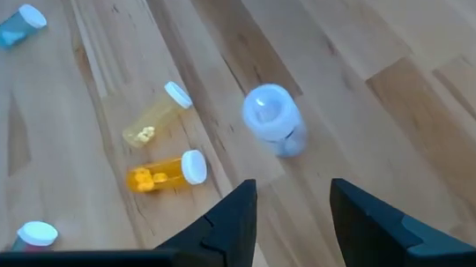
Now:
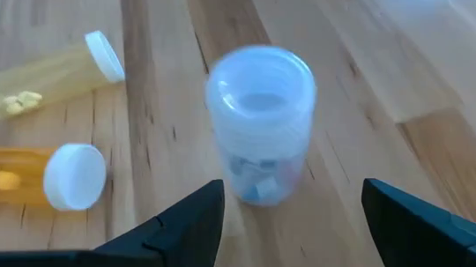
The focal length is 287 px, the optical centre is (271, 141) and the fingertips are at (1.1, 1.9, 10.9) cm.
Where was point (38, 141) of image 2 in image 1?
[163, 152]
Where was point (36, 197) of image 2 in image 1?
[177, 182]
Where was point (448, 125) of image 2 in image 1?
[401, 72]
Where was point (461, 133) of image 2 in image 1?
[410, 75]
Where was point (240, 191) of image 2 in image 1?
[277, 151]
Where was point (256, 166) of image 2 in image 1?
[280, 141]
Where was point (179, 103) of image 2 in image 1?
[228, 107]
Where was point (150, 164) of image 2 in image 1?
[225, 150]
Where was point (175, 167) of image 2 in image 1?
[239, 148]
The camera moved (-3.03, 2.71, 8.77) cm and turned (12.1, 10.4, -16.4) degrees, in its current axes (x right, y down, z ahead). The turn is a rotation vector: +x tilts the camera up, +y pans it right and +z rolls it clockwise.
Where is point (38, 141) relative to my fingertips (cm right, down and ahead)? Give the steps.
In image 1: (163, 152)
Lens distortion: small
With the camera's turn undone = (163, 152) rotated by (-12.1, -10.4, 16.4) degrees = (88, 174)
Disparity in x = 88 - 38 = 50 px
Pixels from centre = 88 - 271 = -183 px
Depth = (focal length * move right - pixels from centre * move ahead) / disparity = (287 * (-3.03) - (-183) * 8.77) / 50 = (-869.61 - (-1604.91)) / 50 = 735.3 / 50 = 14.7 cm
Right of the camera = (x - centre x) * depth / focal length = (38 - 271) * 14.7 / 287 = -11.9 cm
Down from the camera = (y - centre y) * depth / focal length = (141 - 141) * 14.7 / 287 = 0.0 cm
Offset = (right, down, depth) - fingertips = (-11.9, 0.0, 14.7) - (1.1, 1.9, 10.9) = (-13.0, -1.9, 3.8) cm
Would closing now pinch that exact spot? no
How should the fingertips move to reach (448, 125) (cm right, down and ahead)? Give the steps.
In image 1: (401, 72)
Lens distortion: small
With the camera's turn undone = (401, 72) rotated by (-12.1, -10.4, 16.4) degrees = (346, 165)
Disparity in x = 346 - 448 = -102 px
Pixels from centre = 346 - 271 = 75 px
Depth = (focal length * move right - pixels from centre * move ahead) / disparity = (287 * (-3.03) - 75 * 8.77) / (-102) = (-869.61 - 657.75) / (-102) = -1527.36 / (-102) = 15.0 cm
Right of the camera = (x - centre x) * depth / focal length = (448 - 271) * 15.0 / 287 = 9.3 cm
Down from the camera = (y - centre y) * depth / focal length = (125 - 141) * 15.0 / 287 = -0.8 cm
Offset = (right, down, depth) - fingertips = (9.3, -0.8, 15.0) - (1.1, 1.9, 10.9) = (8.2, -2.7, 4.1) cm
Would closing now pinch that exact spot? no
